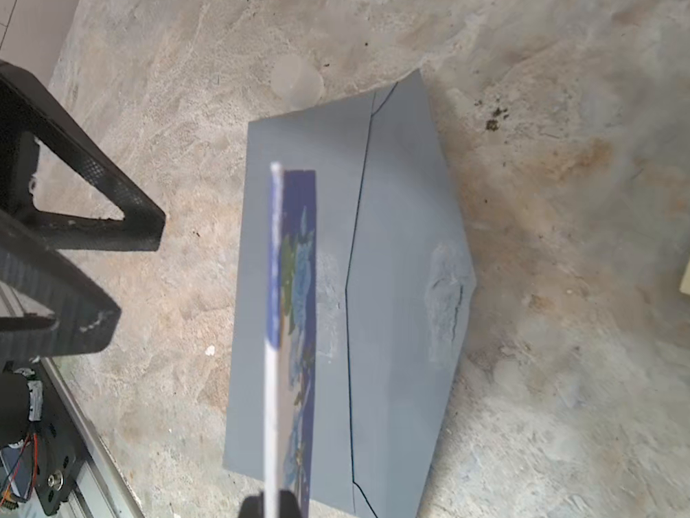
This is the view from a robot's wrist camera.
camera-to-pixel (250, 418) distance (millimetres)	288
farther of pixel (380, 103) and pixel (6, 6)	pixel (6, 6)
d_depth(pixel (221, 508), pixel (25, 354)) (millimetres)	178
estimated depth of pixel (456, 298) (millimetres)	238
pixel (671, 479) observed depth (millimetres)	195
